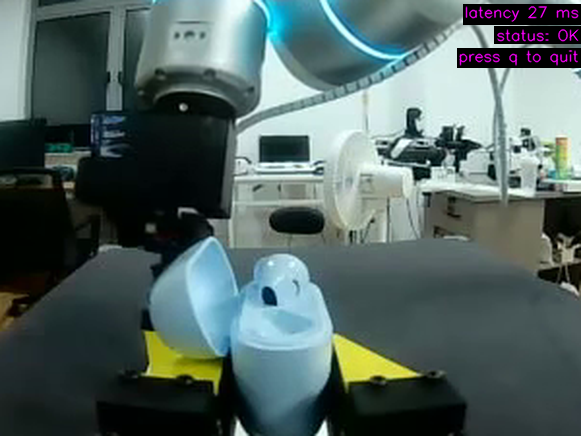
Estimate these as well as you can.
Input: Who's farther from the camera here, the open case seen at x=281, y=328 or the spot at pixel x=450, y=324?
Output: the spot at pixel x=450, y=324
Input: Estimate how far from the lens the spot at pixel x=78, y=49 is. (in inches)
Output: ~102 inches
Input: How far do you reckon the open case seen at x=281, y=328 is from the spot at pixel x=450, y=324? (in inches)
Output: ~14 inches
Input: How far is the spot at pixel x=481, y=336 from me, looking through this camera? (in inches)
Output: ~14 inches
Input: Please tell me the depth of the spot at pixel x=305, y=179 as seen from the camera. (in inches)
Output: ~88 inches
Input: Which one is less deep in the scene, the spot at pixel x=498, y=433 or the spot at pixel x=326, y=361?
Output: the spot at pixel x=326, y=361
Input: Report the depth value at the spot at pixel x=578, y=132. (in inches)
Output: ~109 inches
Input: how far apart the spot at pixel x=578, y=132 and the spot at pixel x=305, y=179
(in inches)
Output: ~96 inches
